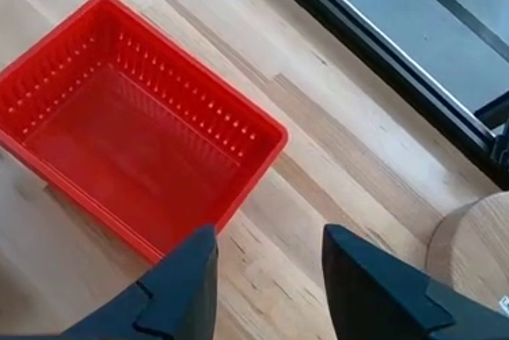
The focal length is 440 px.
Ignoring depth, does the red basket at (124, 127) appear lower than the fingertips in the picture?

no

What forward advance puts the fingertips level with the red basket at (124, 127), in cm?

22.0

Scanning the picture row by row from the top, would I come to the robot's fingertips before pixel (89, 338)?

yes

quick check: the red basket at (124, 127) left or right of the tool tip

left

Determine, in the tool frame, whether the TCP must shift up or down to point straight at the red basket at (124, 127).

down

